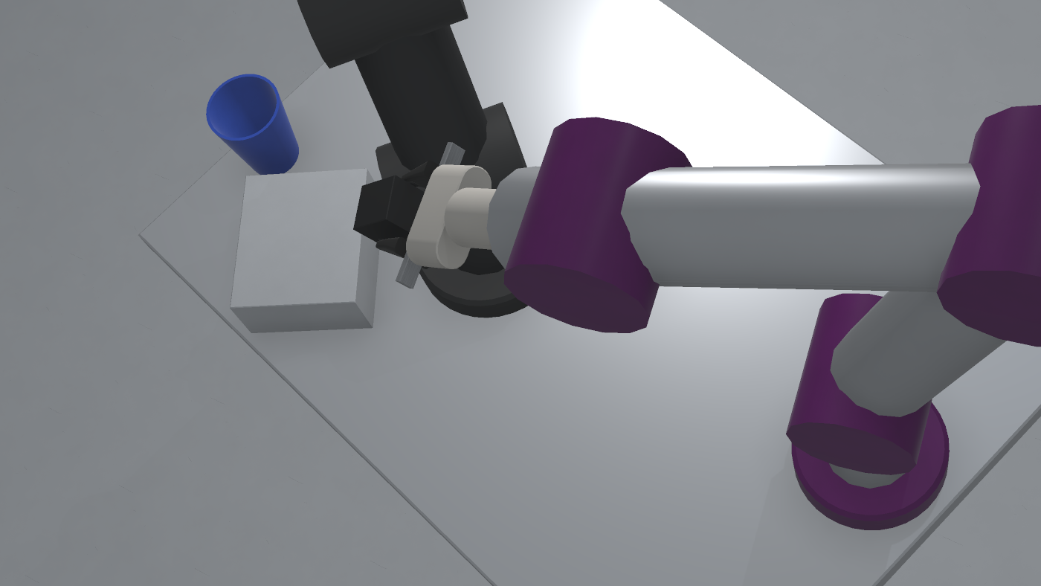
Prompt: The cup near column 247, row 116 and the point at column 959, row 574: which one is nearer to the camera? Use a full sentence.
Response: In this photo, of the cup near column 247, row 116 and the point at column 959, row 574, the one closer to the camera is the cup near column 247, row 116.

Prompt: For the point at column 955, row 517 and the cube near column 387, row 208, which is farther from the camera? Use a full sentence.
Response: Comparing how far the point at column 955, row 517 and the cube near column 387, row 208 are from the camera, the farther is the point at column 955, row 517.

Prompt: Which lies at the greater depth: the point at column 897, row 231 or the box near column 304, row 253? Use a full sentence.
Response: Checking the point at column 897, row 231 against the box near column 304, row 253, the farther from the camera turns out to be the box near column 304, row 253.

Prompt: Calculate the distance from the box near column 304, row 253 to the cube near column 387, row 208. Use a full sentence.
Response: The distance from the box near column 304, row 253 to the cube near column 387, row 208 is 1.1 feet.

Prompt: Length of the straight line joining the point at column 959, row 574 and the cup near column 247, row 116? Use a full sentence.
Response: distance from the point at column 959, row 574 to the cup near column 247, row 116 is roughly 3.3 feet

